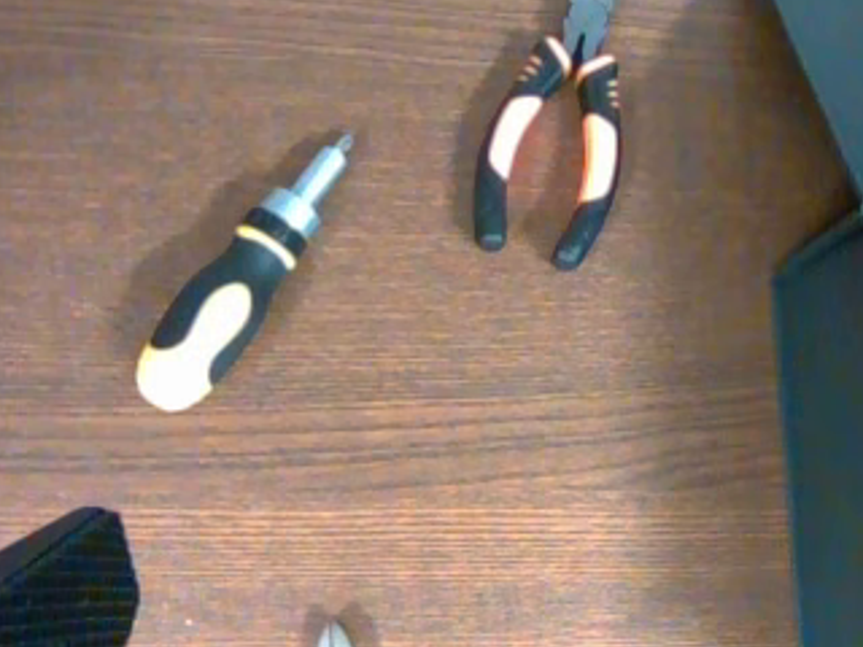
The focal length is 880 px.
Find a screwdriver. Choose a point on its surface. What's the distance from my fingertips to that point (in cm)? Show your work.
Where the fingertips would meet: at (536, 554), depth: about 9.5 cm
Screwdriver: at (211, 322), depth: about 29.3 cm
Forward = object depth - fingertip depth = 29.3 - 9.5 = 19.8 cm
Right of the fingertips: about -11.1 cm
Down from the fingertips: about -0.8 cm
Total distance = sqrt(forward^2 + right^2 + down^2) = sqrt(19.8^2 + (-11.1)^2 + (-0.8)^2) = 22.7 cm
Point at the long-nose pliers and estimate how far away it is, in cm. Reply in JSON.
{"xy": [564, 57], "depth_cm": 35.2}
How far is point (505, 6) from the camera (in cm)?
37.3
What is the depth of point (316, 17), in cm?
36.1
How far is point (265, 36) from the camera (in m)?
0.36
